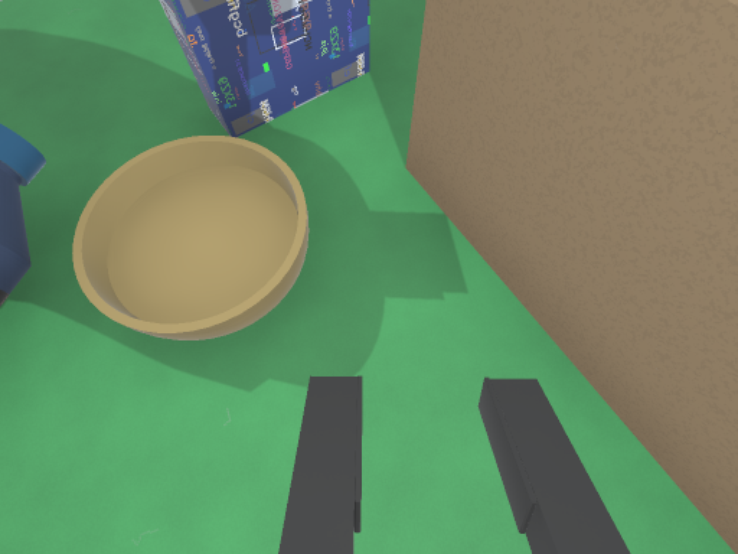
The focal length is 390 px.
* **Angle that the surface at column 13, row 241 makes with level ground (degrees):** 81 degrees
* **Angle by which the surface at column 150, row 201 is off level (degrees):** 0 degrees
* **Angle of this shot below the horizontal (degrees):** 65 degrees
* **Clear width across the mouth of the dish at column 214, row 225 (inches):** 3.7 in
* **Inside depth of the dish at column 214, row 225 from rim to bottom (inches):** 0.6 in
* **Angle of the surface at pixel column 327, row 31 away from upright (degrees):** 0 degrees
